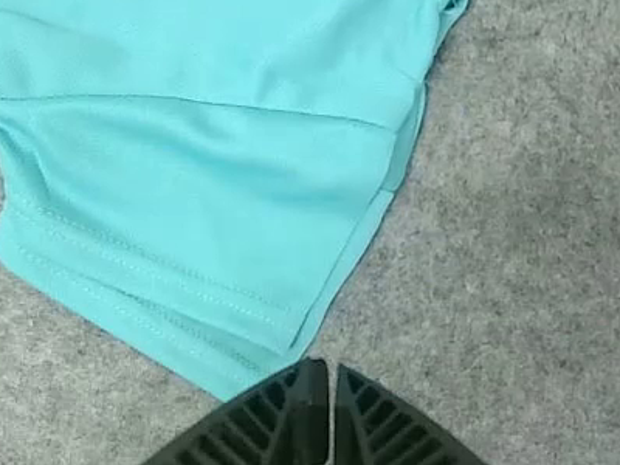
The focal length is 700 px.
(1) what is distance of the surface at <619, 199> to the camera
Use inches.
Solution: 10.6 inches.
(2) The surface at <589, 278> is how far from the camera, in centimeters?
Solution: 27.1 centimeters.
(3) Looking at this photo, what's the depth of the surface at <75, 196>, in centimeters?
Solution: 26.2 centimeters.
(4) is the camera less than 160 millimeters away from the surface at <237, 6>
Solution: No.
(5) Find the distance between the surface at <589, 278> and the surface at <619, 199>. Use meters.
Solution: 0.034 meters.
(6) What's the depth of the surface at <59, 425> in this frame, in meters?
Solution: 0.264 meters.
